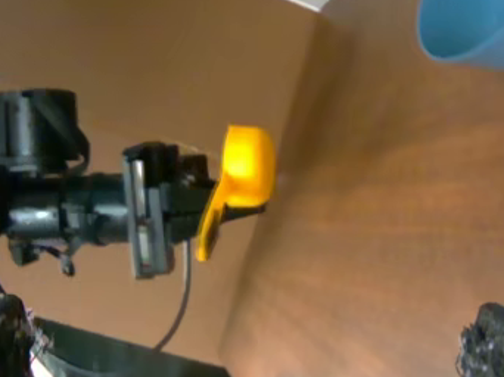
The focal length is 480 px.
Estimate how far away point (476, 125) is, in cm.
41.2
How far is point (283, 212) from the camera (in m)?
0.847
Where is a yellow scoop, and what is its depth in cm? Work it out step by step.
Location: (243, 190)
Endpoints: (214, 189), (264, 204)
Apparent span = sqrt((264 - 214)^2 + (204 - 189)^2) = 52 px
True span ≈ 4.2 cm
Depth = focal length * true span / apparent span = 480 * 4.2 / 52 = 38.8 cm
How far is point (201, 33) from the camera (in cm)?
108.6
